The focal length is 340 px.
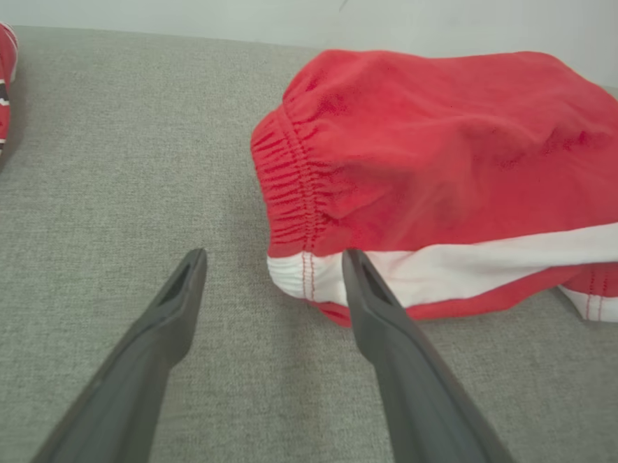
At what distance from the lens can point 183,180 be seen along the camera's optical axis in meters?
0.177

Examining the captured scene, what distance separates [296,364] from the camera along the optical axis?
0.138 meters

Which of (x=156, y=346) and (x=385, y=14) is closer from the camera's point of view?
(x=156, y=346)

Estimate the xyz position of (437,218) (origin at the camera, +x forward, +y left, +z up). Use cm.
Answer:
(14.3, -5.0, 0.5)

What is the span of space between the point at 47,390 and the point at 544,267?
20.8cm

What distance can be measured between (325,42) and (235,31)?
0.134 metres

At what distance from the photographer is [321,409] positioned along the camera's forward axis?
132 mm

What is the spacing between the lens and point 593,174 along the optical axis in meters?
0.186

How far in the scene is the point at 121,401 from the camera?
58 mm

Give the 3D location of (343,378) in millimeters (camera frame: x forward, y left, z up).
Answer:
(140, -13, -58)

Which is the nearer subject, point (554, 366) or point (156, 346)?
point (156, 346)

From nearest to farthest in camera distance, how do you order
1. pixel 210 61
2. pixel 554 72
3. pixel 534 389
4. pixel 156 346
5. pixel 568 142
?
1. pixel 156 346
2. pixel 534 389
3. pixel 568 142
4. pixel 554 72
5. pixel 210 61

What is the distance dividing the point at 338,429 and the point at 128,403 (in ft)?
0.306

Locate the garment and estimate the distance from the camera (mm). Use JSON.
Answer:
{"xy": [468, 177], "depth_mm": 147}

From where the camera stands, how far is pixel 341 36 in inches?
20.03

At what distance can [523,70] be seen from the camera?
214 millimetres

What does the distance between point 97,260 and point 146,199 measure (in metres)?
0.039

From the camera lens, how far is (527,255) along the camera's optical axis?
0.521ft
